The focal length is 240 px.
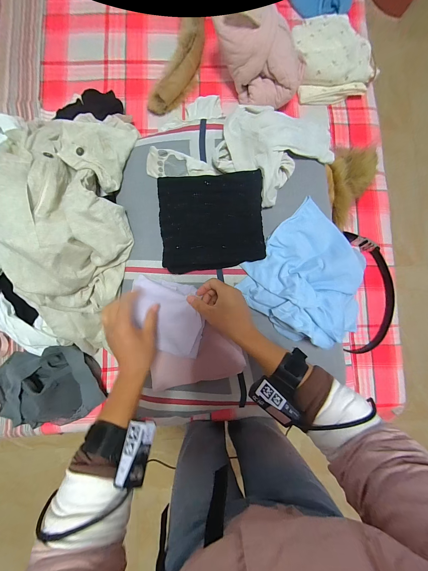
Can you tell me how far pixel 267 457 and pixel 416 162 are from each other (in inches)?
63.29

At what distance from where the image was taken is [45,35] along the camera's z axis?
2.564 feet

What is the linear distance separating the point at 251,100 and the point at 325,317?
2.306ft

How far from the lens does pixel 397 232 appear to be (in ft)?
4.32

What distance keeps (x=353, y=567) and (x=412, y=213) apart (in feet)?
5.30

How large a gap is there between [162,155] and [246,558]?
0.56 m

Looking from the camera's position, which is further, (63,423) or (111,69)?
(111,69)

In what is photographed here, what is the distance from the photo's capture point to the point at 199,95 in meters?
0.79

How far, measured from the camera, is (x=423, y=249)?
4.190 feet

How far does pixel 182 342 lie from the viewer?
41.7 centimetres

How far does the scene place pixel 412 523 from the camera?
193 mm

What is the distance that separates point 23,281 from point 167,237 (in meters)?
0.29

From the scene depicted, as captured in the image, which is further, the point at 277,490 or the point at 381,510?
the point at 277,490

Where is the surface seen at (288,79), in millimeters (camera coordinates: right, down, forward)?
(216, -596, 680)

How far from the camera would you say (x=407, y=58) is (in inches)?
48.61

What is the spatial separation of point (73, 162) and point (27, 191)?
0.12 metres

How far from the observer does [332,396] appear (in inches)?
12.38

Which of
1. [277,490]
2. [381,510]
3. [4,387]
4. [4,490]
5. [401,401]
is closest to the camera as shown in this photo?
[381,510]

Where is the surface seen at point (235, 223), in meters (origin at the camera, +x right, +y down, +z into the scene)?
(0.039, -0.114, 0.428)

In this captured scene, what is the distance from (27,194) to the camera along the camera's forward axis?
0.41 meters

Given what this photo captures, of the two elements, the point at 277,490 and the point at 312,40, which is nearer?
the point at 277,490

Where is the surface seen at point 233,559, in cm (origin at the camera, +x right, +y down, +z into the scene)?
(1.6, 22.2, 19.1)

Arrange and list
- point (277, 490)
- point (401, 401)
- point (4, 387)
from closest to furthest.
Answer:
point (277, 490), point (4, 387), point (401, 401)
